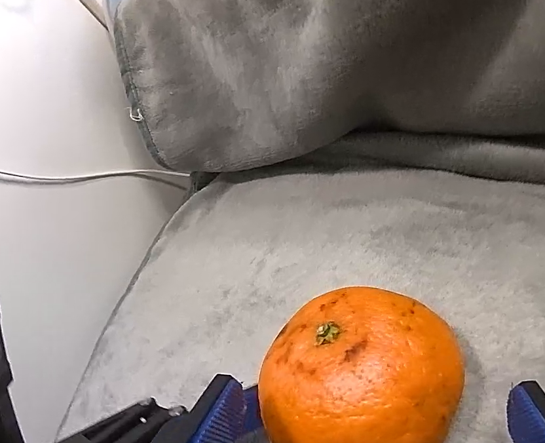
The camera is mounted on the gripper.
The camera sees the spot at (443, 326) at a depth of 12.1 centimetres.
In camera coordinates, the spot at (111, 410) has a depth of 27.9 centimetres.
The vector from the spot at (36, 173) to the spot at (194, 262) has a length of 18.3 centimetres.
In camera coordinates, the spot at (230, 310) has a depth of 25.1 centimetres.
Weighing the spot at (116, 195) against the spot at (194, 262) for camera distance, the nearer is the spot at (194, 262).
